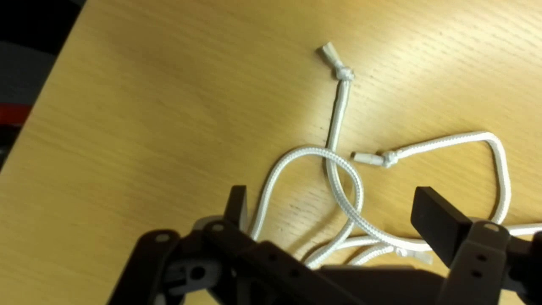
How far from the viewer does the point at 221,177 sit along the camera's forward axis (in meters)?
0.22

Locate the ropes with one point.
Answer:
(354, 216)

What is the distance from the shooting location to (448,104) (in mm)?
215

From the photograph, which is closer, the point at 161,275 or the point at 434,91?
the point at 161,275

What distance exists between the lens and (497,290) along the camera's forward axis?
78 mm

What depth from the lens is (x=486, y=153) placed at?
22.0cm

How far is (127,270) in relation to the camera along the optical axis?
92 mm

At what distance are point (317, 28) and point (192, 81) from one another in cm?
9.1

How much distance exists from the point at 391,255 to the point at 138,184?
0.19 m

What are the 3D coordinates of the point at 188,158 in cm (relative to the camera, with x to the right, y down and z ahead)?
(-5.8, 0.3, 21.6)

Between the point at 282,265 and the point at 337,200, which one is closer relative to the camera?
the point at 282,265

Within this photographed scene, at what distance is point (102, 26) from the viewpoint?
20.4 cm

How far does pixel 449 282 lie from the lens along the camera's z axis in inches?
3.10

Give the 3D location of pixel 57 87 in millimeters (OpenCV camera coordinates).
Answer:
(-144, -45, 208)

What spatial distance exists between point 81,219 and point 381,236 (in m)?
0.21

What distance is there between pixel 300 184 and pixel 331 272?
12.7 centimetres

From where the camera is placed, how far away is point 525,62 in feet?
0.70
